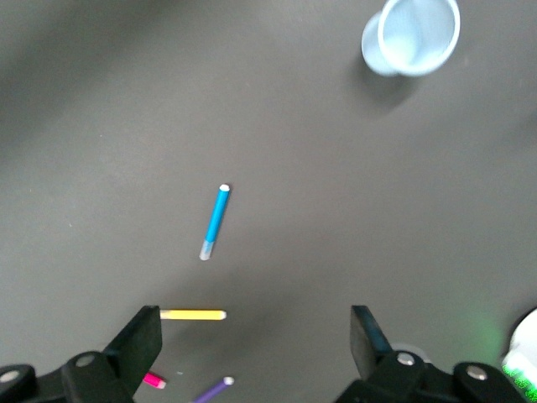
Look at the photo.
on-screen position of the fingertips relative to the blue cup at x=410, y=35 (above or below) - below
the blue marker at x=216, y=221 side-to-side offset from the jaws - 74 millimetres left
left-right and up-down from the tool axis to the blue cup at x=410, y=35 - 204 millimetres right, 253 millimetres up
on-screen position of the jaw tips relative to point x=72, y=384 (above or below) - above
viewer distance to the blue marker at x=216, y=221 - 522 millimetres
